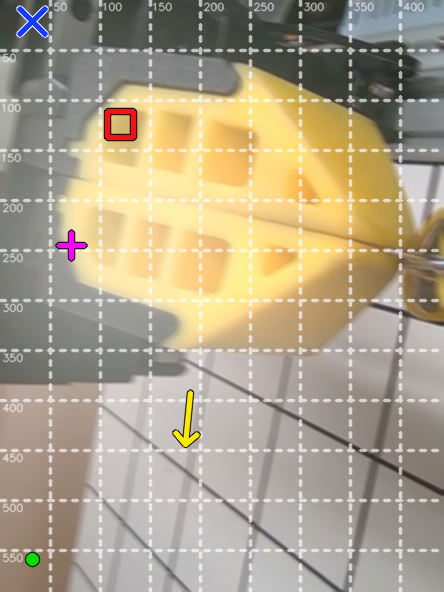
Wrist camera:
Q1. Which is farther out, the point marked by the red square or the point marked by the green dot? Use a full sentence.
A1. Between the point marked by the red square and the point marked by the green dot, the one lying at greater depth is the point marked by the green dot.

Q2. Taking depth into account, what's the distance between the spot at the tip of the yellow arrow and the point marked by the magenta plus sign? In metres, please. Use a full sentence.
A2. The distance of the spot at the tip of the yellow arrow from the point marked by the magenta plus sign is about 0.480 m.

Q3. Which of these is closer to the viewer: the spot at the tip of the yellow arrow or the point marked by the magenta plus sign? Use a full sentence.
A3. In this photo, of the spot at the tip of the yellow arrow and the point marked by the magenta plus sign, the one closer to the camera is the point marked by the magenta plus sign.

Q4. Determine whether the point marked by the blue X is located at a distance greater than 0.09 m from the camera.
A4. Yes.

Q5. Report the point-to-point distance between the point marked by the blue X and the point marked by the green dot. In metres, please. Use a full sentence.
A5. The estimated distance from the point marked by the green dot to the point marked by the blue X is 0.780 m.

